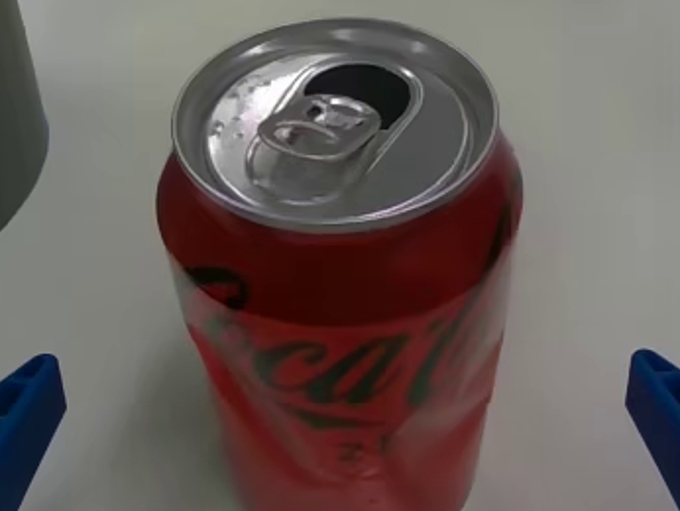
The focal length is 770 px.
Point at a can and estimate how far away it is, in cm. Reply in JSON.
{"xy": [339, 250], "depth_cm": 11.4}
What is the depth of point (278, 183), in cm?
11.9
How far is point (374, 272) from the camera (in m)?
0.116
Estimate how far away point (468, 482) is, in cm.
19.3
